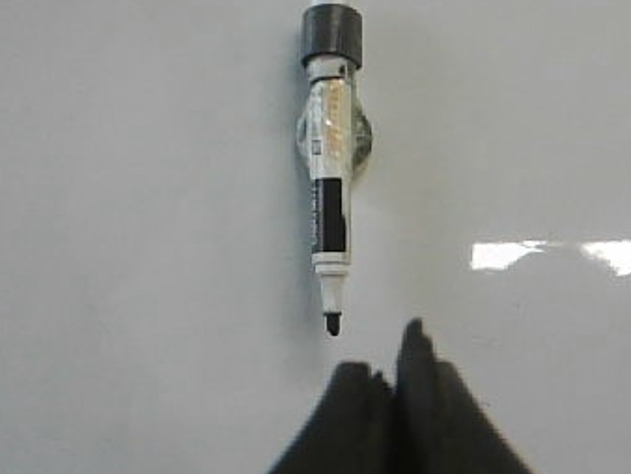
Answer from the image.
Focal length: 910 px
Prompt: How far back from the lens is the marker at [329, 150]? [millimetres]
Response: 348 millimetres

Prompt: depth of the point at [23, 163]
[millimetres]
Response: 387 millimetres

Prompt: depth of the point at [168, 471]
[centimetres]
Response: 37 centimetres

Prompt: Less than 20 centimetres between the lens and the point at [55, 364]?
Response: no

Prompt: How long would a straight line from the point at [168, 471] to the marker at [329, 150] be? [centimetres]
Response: 14 centimetres

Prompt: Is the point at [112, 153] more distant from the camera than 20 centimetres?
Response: yes

